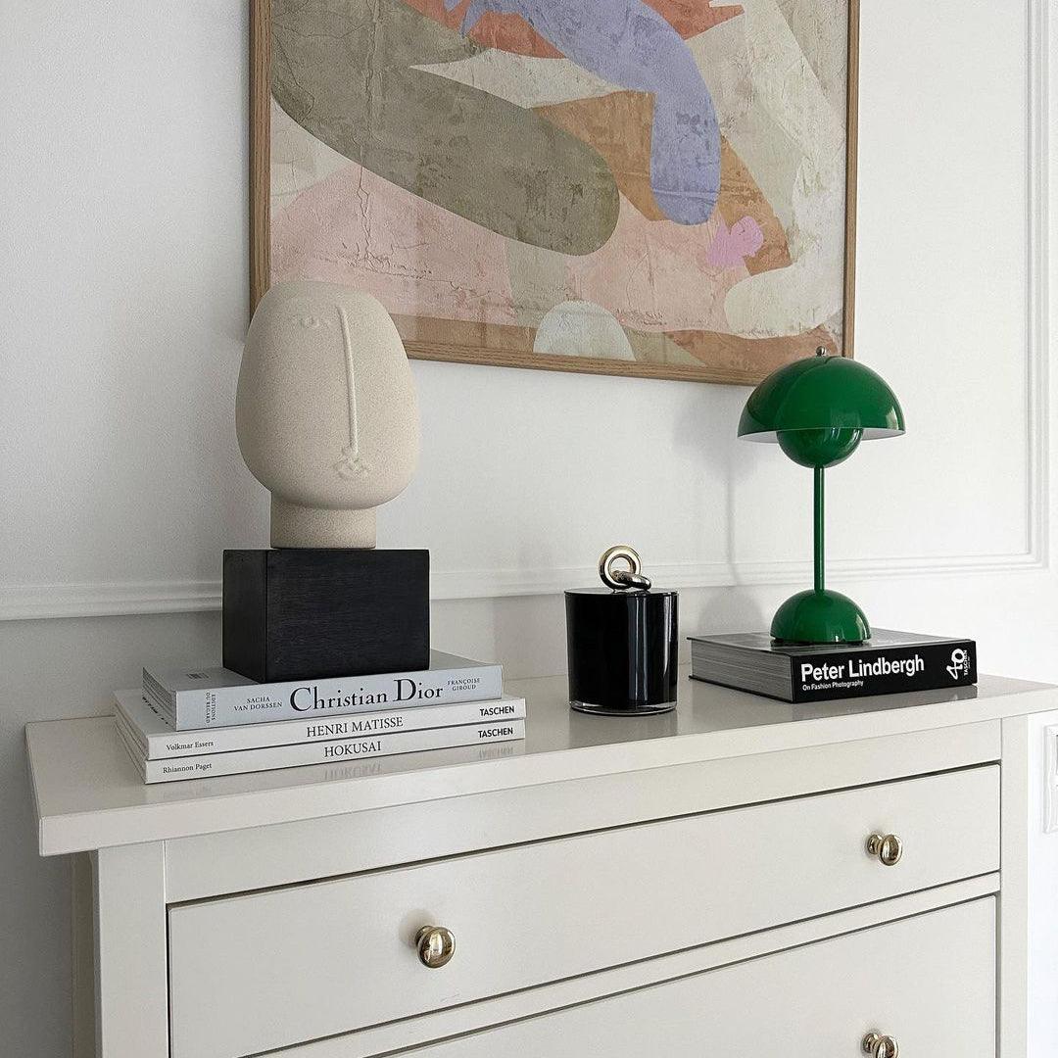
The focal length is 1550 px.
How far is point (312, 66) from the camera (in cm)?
143.0
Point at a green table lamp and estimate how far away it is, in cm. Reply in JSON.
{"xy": [819, 442], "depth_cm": 152.4}
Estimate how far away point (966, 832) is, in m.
1.422
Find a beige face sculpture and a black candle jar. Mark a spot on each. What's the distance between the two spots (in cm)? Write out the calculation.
Beige face sculpture: at (326, 411), depth ~ 121.0 cm
Black candle jar: at (621, 643), depth ~ 131.8 cm
Offset across the image ~ 30.3 cm
Depth offset = 131.8 - 121.0 = 10.8 cm
Total distance = sqrt(offset across the image**2 + depth offset**2) = sqrt(30.3**2 + 10.8**2) = 32.2 cm
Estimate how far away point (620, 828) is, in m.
1.232
